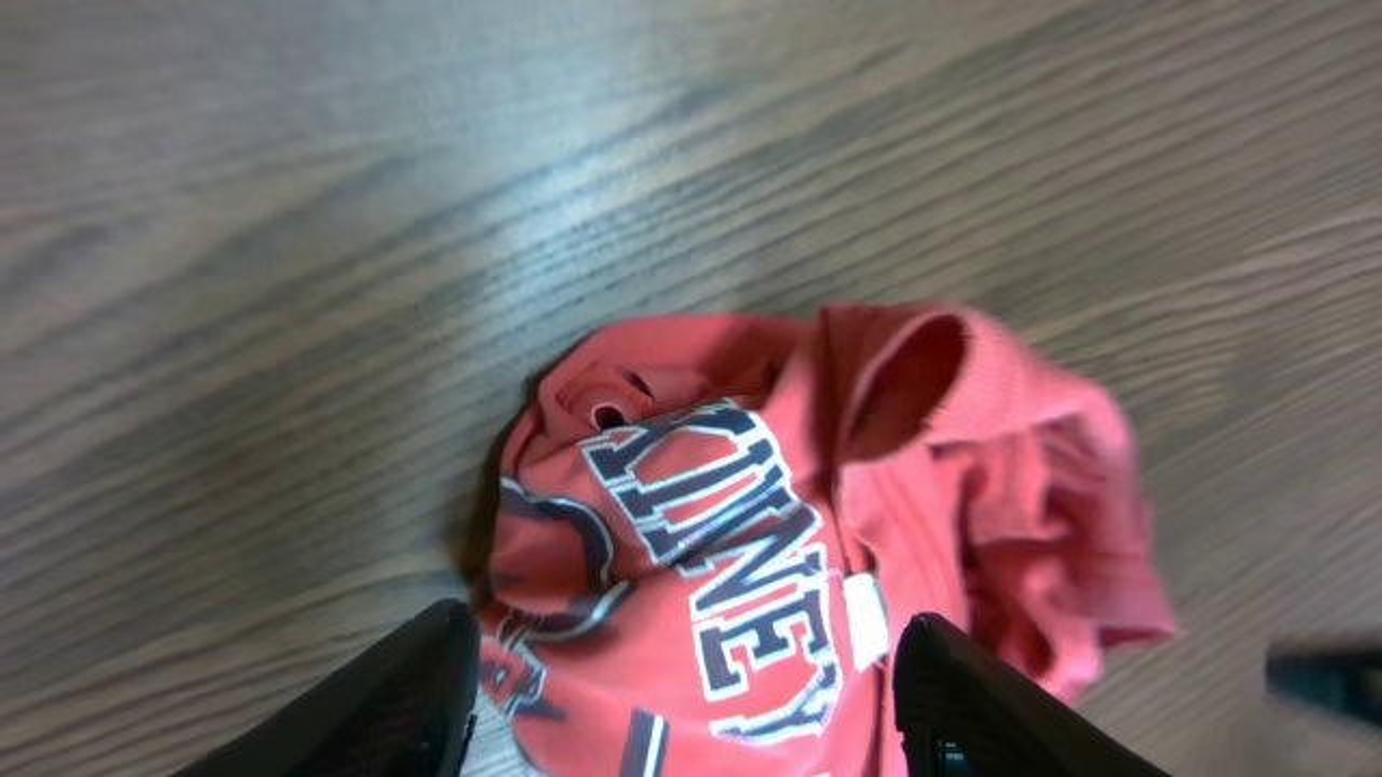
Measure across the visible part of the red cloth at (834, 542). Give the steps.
Physical size ≈ 18.9 cm
Opposite edges: (491, 561), (1148, 526)
Apparent size = √((1148 − 491)² + (561 − 526)²) = 658 px
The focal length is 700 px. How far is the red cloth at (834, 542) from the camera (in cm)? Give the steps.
Distance = focal length × physical size ÷ apparent size = 700 × 18.9 ÷ 658 = 20.1 cm
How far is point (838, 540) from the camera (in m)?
0.201
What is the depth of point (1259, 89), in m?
0.313
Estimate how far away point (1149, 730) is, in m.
0.364
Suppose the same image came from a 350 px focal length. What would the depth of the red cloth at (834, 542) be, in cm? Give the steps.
Distance = focal length × physical size ÷ apparent size = 350 × 18.9 ÷ 658 = 10.1 cm
